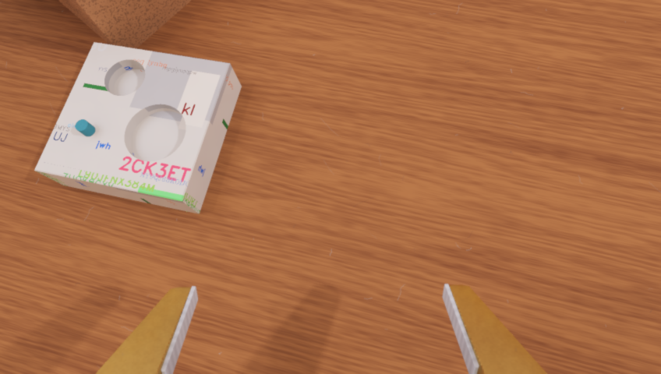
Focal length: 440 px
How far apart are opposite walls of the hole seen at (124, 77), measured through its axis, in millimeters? 20
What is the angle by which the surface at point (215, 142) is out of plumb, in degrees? 0
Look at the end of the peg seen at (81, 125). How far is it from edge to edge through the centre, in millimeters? 6
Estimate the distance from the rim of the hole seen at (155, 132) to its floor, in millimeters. 6
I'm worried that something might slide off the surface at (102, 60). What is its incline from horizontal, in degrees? 0
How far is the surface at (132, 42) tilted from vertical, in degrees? 0
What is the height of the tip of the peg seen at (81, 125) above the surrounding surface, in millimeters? 6
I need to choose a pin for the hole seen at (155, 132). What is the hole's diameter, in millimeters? 29
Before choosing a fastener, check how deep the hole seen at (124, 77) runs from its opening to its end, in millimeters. 8
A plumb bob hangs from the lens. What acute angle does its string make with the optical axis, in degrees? 20
